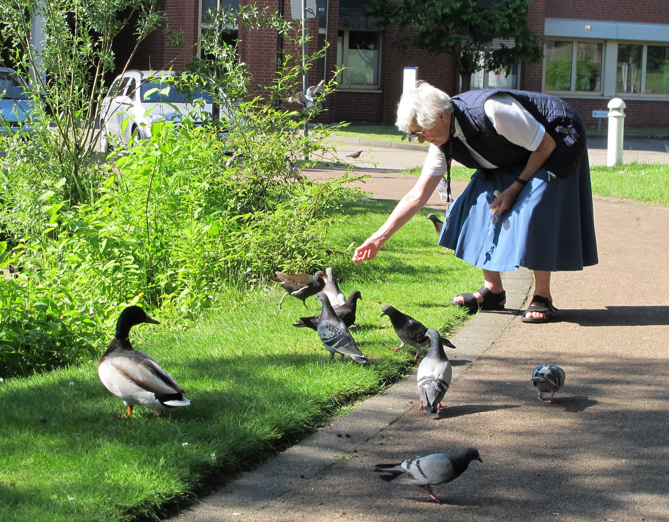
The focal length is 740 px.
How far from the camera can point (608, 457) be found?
3475 millimetres

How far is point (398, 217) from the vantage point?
515 cm

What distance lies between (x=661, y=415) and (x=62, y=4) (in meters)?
7.68

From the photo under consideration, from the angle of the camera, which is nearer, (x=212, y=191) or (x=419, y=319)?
(x=419, y=319)

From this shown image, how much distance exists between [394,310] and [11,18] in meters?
6.22

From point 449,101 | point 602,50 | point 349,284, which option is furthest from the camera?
point 602,50

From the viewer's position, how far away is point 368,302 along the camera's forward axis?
19.6 feet

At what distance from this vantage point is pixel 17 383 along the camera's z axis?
455cm

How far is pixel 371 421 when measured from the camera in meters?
3.87

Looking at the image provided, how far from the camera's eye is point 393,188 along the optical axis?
13.4 m

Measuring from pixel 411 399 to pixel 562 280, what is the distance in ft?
11.4

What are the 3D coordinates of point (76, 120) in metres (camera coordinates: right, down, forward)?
(-2.96, -1.61, 8.46)

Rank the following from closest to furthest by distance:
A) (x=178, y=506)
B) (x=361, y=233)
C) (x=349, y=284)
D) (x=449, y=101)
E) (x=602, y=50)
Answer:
1. (x=178, y=506)
2. (x=449, y=101)
3. (x=349, y=284)
4. (x=361, y=233)
5. (x=602, y=50)

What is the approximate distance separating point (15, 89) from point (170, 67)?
11.9 m

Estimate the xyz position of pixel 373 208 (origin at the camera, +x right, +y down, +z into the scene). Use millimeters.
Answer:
(565, -753, 10602)

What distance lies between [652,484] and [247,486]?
5.75 feet

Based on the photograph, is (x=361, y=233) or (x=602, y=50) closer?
(x=361, y=233)

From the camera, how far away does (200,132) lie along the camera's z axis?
783 cm

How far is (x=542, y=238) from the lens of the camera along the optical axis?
5.30 meters

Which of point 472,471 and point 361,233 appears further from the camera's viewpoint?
point 361,233

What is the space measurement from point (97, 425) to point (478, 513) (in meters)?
1.86

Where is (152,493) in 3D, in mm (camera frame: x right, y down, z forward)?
(-724, 921, 2930)

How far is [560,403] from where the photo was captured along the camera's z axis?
4.15m
